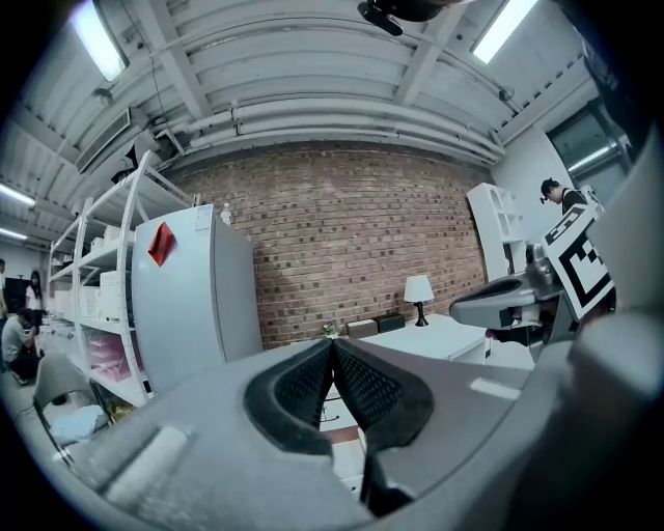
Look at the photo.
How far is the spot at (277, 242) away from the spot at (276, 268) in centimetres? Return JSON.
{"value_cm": 20}
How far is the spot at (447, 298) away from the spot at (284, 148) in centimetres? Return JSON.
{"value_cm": 213}
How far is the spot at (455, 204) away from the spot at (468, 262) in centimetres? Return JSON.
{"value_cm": 67}
